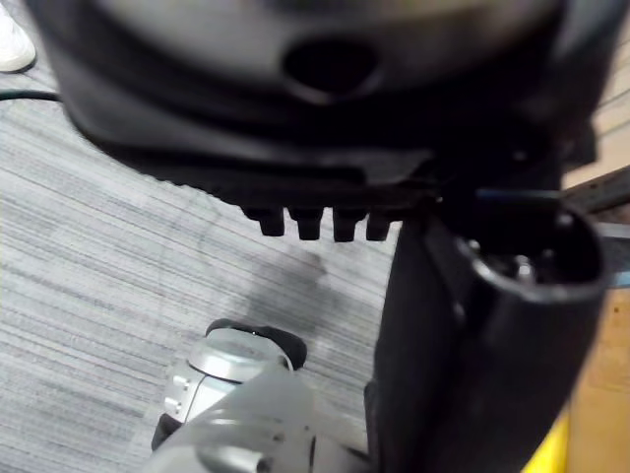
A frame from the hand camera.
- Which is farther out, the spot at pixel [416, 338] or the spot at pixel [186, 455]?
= spot at pixel [186, 455]
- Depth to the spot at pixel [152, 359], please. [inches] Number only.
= 20.0
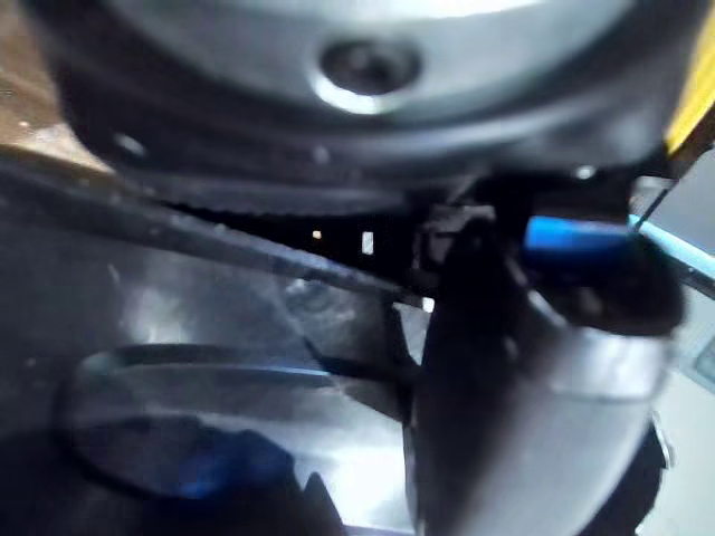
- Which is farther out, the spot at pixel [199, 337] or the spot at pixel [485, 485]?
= spot at pixel [199, 337]
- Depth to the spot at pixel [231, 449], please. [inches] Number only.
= 4.5
